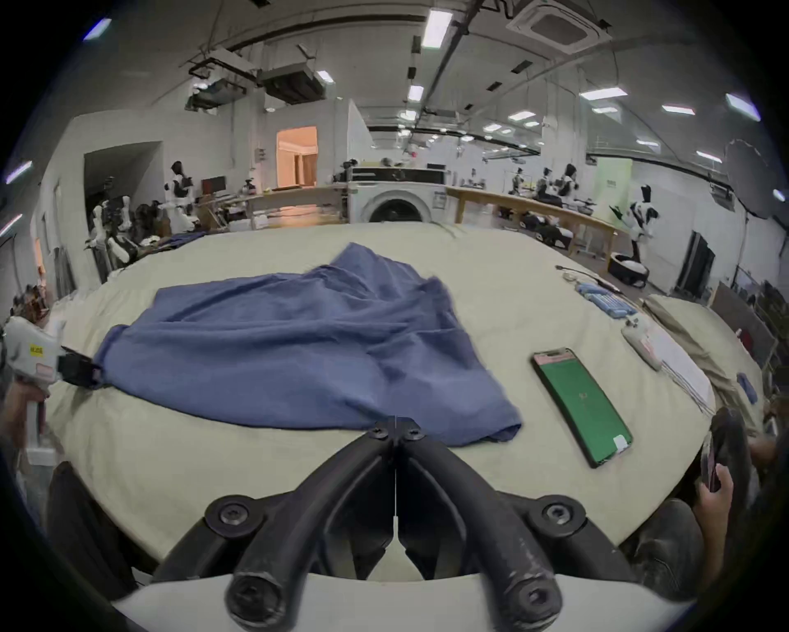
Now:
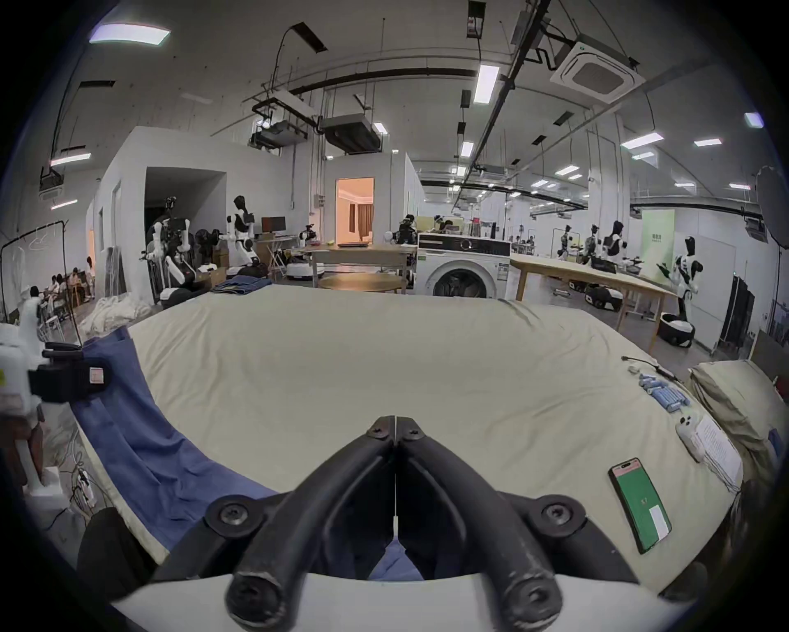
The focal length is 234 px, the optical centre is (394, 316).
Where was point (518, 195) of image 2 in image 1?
[471, 140]
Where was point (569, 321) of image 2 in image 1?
[502, 239]
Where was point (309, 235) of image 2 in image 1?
[248, 188]
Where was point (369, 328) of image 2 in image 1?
[286, 250]
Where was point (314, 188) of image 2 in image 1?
[254, 142]
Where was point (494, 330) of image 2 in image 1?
[414, 242]
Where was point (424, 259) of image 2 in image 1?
[357, 191]
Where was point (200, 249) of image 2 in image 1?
[142, 224]
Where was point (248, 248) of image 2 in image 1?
[188, 213]
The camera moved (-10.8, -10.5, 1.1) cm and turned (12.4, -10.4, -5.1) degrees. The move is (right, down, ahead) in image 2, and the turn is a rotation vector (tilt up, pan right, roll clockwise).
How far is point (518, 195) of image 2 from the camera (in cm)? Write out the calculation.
Same point in image 1: (471, 140)
Lens distortion: too large to triangulate
Depth ≈ 624.0 cm
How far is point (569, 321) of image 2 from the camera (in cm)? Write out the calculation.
Same point in image 1: (502, 239)
Lens distortion: too large to triangulate
Depth ≈ 76.5 cm
